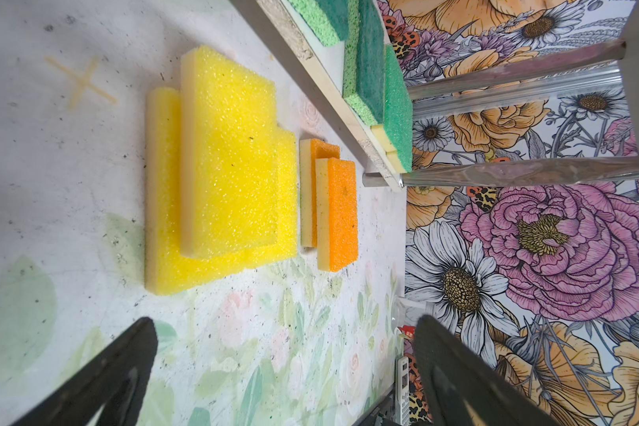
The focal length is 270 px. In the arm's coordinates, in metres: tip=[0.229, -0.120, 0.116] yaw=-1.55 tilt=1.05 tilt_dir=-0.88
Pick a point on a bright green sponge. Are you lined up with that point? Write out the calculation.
Bright green sponge: at (392, 134)
Going straight down, the gripper lands at: (135, 286)
Gap right in the picture ≈ 0.265 m
Gap up in the picture ≈ 0.133 m
Picture right, in the arm's axes = (cos(yaw), sin(yaw)) = (cos(-1.55), sin(-1.55)) = (0.021, -1.000)
Picture up, in the arm's axes = (-sin(yaw), cos(yaw)) = (1.000, 0.021)
Move = gap right × picture right + gap up × picture up = 0.265 × (0.021, -1.000) + 0.133 × (1.000, 0.021) = (0.139, -0.262) m
Goal = tip + move = (0.229, -0.120) + (0.139, -0.262) = (0.368, -0.382) m
Length of the move = √(0.139² + (-0.262)²) = 0.297 m
Lined up (within 0.02 m)? 0.297 ≥ 0.02, so no
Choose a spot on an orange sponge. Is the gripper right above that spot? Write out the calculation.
Orange sponge: at (334, 171)
Going straight down, the gripper lands at: (135, 286)
Gap right in the picture ≈ 0.185 m
Gap up in the picture ≈ 0.082 m
Picture right, in the arm's axes = (cos(yaw), sin(yaw)) = (cos(-1.55), sin(-1.55)) = (0.021, -1.000)
Picture up, in the arm's axes = (-sin(yaw), cos(yaw)) = (1.000, 0.021)
Move = gap right × picture right + gap up × picture up = 0.185 × (0.021, -1.000) + 0.082 × (1.000, 0.021) = (0.086, -0.183) m
Goal = tip + move = (0.229, -0.120) + (0.086, -0.183) = (0.315, -0.303) m
Length of the move = √(0.086² + (-0.183)²) = 0.202 m
Lined up (within 0.02 m)? 0.202 ≥ 0.02, so no
